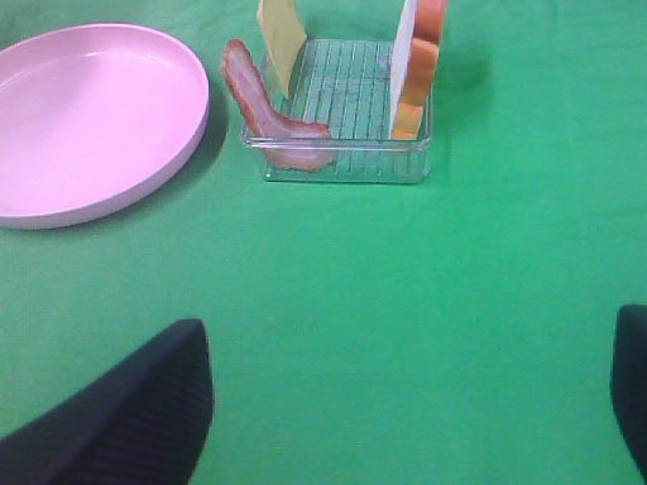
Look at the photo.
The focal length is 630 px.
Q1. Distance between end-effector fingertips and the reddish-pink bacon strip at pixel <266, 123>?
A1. 13.8 in

